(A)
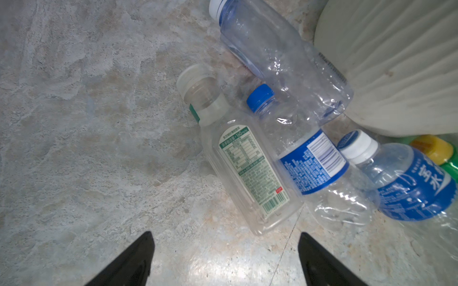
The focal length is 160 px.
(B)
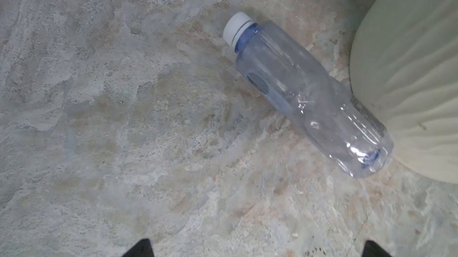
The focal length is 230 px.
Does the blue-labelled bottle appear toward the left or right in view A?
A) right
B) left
A) right
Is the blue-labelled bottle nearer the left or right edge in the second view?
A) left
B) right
B) right
